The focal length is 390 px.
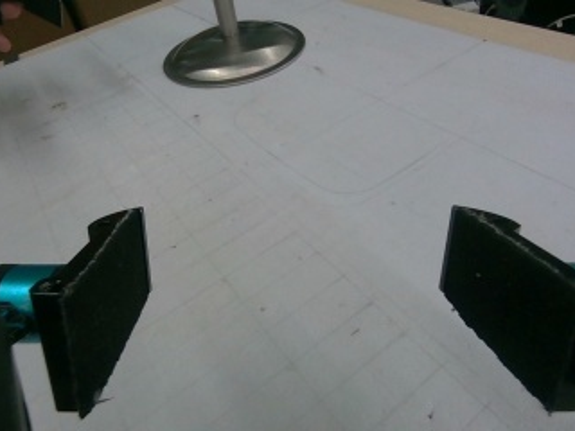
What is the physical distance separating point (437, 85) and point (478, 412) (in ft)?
0.79

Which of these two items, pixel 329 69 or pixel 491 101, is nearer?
pixel 491 101

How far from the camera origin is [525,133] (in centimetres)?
26.0

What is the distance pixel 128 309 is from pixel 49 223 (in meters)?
0.21

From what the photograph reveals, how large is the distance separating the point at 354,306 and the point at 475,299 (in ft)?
0.31

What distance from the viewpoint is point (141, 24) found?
1.656ft

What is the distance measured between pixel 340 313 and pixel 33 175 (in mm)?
260

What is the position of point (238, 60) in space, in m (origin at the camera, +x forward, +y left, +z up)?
(0.371, 0.048, 0.149)

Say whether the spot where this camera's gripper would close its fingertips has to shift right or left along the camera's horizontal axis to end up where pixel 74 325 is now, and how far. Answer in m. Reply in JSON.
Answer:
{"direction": "left", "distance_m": 0.035}

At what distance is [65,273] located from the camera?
67mm

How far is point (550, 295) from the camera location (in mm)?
73

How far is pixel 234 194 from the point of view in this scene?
0.25 m

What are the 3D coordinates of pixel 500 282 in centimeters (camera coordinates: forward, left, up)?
(8.6, -4.4, -1.4)

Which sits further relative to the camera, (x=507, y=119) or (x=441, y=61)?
(x=441, y=61)

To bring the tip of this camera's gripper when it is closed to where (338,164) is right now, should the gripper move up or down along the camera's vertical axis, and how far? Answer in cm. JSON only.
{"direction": "up", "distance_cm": 4.0}

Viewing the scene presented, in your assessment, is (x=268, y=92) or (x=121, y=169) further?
(x=268, y=92)

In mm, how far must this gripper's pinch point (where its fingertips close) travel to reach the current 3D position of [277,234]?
108

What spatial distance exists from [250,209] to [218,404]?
0.11m

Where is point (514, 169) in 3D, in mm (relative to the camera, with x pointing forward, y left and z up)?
(239, -132, 27)

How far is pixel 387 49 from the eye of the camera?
1.192ft

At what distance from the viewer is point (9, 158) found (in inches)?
12.24

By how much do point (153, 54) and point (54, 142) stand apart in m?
0.17

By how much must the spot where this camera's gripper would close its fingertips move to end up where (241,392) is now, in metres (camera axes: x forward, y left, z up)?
(0.048, 0.018, -0.067)

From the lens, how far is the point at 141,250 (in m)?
0.09

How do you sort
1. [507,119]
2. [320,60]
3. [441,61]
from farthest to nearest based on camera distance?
[320,60] → [441,61] → [507,119]

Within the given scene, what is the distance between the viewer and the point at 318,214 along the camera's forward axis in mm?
229

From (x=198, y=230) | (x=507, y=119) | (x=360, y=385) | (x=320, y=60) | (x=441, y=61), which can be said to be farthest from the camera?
(x=320, y=60)
